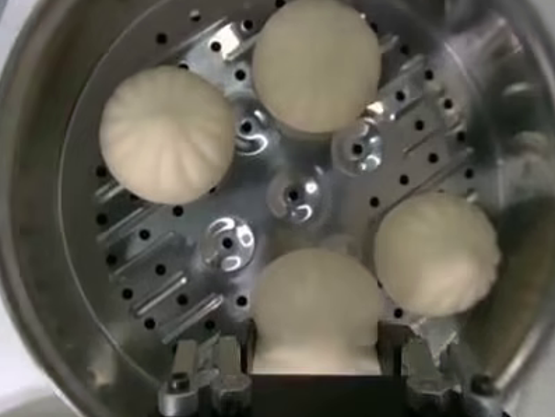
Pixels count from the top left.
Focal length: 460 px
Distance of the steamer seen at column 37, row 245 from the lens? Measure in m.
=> Depth: 0.239 meters.
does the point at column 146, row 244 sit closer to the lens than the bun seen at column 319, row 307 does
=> no
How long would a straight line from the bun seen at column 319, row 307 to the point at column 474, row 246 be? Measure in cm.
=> Roughly 9.4 centimeters in a straight line.
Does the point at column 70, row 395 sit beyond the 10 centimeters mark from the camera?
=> yes
